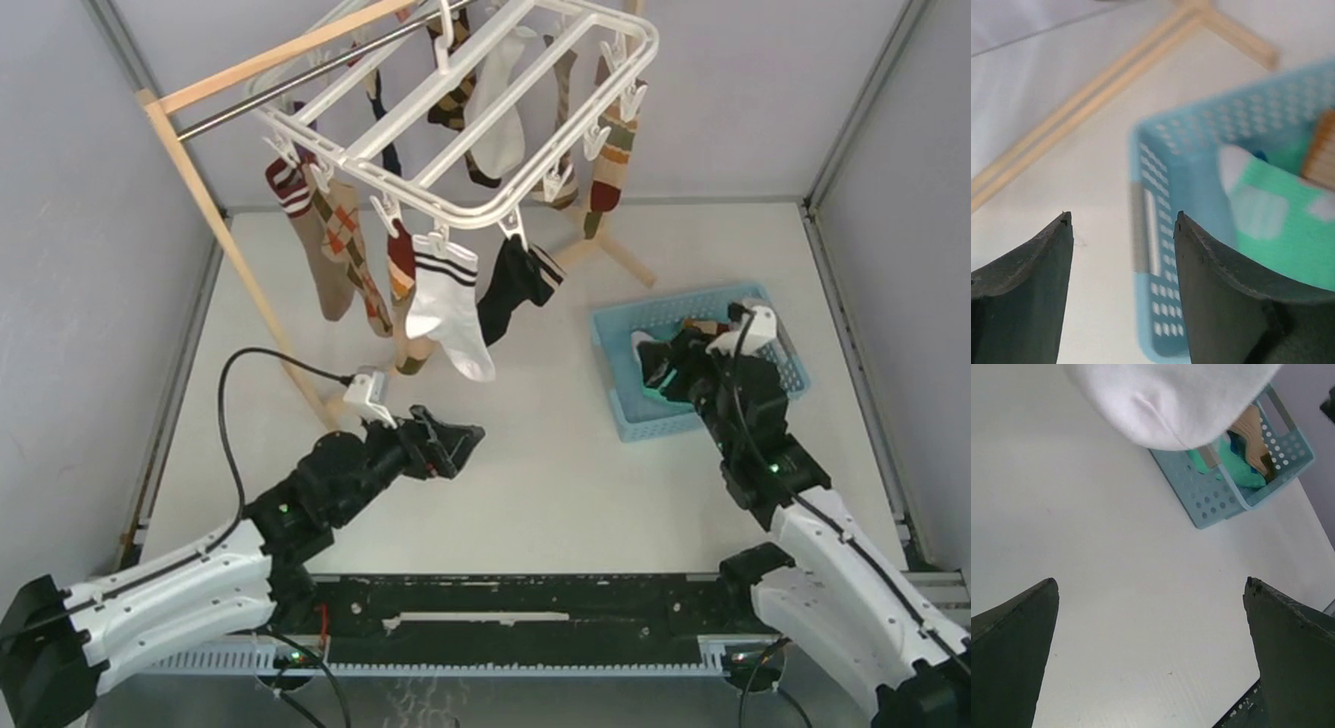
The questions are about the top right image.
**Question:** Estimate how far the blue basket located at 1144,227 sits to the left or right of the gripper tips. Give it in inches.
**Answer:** I'd say 0.6 inches to the right.

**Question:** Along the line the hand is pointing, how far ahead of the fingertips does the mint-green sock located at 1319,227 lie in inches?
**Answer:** Around 2.0 inches forward.

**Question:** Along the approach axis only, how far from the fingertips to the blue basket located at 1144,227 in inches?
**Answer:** Around 2.3 inches to go.

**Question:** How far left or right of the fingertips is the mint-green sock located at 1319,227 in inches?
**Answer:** Estimate: 6.0 inches to the right.

